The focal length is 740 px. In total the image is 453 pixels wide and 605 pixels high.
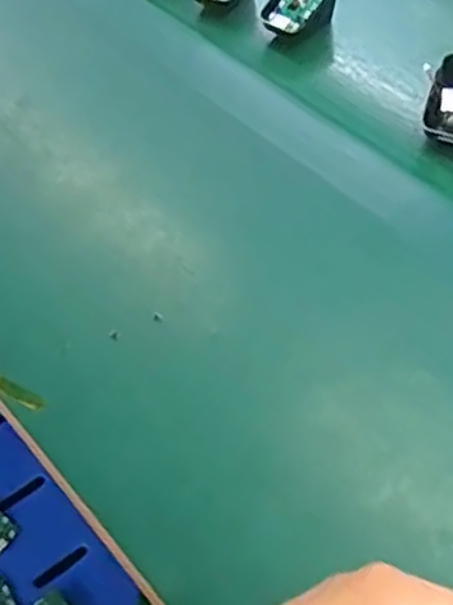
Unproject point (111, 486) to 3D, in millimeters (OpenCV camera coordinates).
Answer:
(-60, 95, 399)

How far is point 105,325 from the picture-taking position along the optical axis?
0.45 m

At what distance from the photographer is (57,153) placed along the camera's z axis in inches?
20.91

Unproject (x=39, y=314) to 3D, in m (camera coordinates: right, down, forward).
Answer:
(-0.111, 0.006, 0.450)

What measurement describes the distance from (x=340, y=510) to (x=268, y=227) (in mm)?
186

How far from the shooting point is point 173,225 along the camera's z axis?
488mm

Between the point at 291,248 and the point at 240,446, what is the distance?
0.13m

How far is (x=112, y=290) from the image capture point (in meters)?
0.46

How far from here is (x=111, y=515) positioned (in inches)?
15.41

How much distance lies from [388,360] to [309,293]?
0.06 metres

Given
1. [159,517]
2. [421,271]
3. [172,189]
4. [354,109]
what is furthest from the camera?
[354,109]

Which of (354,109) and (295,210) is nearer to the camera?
(295,210)

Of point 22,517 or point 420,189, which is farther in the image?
point 22,517

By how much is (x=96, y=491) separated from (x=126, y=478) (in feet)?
0.05

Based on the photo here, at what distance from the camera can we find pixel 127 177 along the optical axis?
0.51m

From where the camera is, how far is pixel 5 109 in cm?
56.4

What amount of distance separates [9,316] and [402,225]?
0.25 m

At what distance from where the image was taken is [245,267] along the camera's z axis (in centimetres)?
46.3

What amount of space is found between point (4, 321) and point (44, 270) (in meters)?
0.04

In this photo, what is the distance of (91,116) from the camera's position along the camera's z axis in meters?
0.56

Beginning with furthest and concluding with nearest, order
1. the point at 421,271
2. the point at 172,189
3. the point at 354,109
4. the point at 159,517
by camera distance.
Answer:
the point at 354,109 → the point at 172,189 → the point at 421,271 → the point at 159,517

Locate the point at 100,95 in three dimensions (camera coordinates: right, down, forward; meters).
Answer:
(-0.098, -0.162, 0.579)

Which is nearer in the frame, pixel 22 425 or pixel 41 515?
pixel 22 425
